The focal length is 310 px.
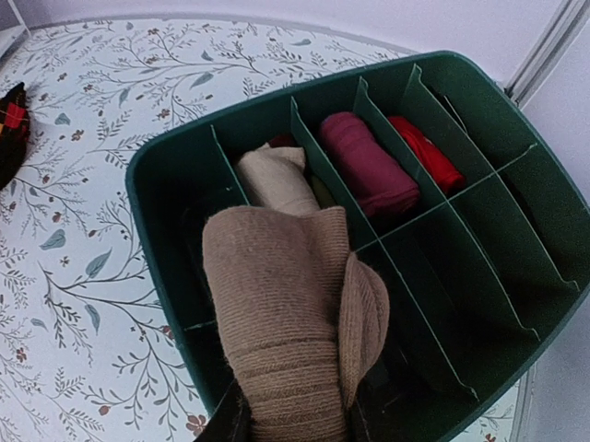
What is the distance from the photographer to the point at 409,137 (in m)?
0.23

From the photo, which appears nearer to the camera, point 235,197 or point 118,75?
point 235,197

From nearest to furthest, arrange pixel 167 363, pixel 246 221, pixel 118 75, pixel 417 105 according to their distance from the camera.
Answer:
1. pixel 246 221
2. pixel 167 363
3. pixel 417 105
4. pixel 118 75

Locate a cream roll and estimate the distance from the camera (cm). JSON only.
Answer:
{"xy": [277, 180], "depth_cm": 20.4}

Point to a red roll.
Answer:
(424, 152)

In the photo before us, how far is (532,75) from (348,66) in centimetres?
28.0

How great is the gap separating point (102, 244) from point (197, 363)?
167 millimetres

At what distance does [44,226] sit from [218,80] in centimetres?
24.0

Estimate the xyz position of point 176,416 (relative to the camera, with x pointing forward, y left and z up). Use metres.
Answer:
(0.189, 0.089, -0.146)

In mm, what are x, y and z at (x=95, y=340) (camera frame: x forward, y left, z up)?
(205, 163, -98)

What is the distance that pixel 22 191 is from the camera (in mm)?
253

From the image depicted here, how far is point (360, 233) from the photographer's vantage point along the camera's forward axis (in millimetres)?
191

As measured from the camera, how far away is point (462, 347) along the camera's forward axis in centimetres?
21.0

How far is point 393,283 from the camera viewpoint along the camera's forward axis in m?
0.18

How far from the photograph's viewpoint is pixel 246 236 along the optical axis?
88 millimetres

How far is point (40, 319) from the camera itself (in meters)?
0.20

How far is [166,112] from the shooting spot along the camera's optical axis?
0.30m

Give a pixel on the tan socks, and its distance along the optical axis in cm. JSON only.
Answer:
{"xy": [286, 313], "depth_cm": 7.5}

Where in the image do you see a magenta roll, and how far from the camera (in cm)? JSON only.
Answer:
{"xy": [369, 166], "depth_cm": 21.0}

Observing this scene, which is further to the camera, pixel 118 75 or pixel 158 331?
pixel 118 75

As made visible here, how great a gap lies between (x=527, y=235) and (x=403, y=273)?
0.342 ft
